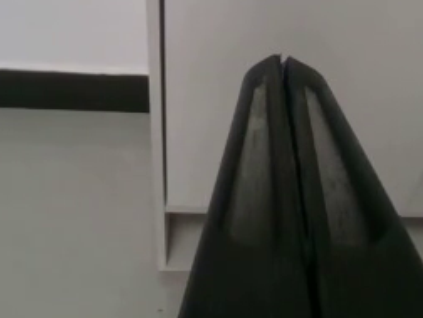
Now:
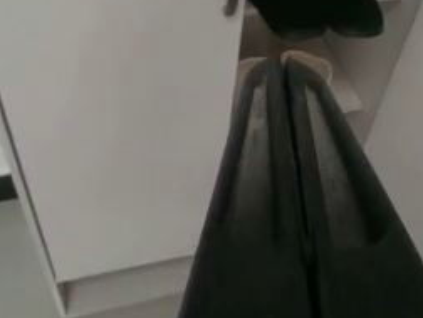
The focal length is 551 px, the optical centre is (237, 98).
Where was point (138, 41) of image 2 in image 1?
out of view
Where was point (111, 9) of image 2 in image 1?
out of view
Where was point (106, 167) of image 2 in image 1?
out of view
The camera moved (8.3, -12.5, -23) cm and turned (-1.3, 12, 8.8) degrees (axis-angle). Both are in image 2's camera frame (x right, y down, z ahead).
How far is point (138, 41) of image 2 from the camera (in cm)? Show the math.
In image 1: out of view, so can't triangulate
Depth by eye ≈ 41.3 cm
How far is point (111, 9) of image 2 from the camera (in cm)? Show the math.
In image 1: out of view, so can't triangulate
Depth by eye ≈ 38.7 cm
